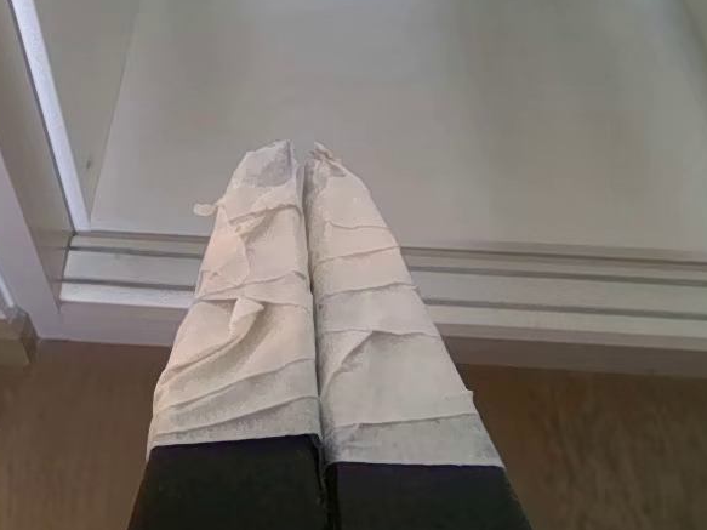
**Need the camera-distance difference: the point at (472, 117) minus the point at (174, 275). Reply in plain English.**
The difference in camera distance, the point at (472, 117) minus the point at (174, 275), is 170 millimeters.

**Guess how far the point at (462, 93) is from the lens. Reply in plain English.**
From where the picture was taken, the point at (462, 93) is about 1013 millimeters away.

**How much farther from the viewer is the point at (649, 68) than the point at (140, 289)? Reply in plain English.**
The depth of the point at (649, 68) exceeds that of the point at (140, 289) by 271 millimeters.

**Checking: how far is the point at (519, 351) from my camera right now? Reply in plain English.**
Seen from the camera, the point at (519, 351) lies at a depth of 876 millimeters.

